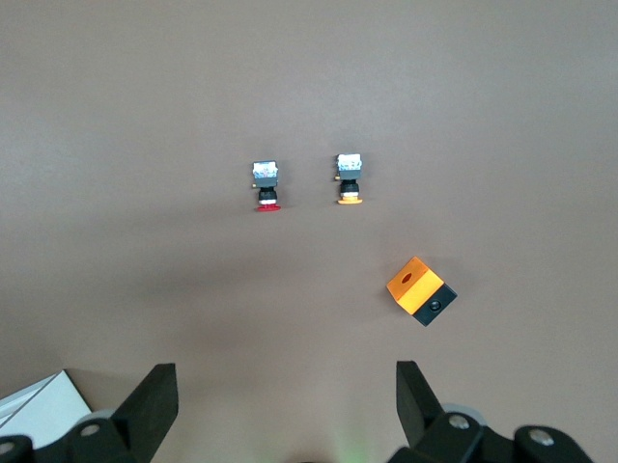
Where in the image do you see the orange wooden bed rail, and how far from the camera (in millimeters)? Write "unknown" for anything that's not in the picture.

unknown

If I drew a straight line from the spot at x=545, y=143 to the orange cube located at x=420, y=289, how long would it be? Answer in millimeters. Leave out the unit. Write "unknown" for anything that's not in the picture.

314

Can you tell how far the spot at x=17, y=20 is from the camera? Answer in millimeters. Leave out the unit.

536

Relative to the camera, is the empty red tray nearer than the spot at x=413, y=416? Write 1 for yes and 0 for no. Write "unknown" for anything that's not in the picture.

unknown

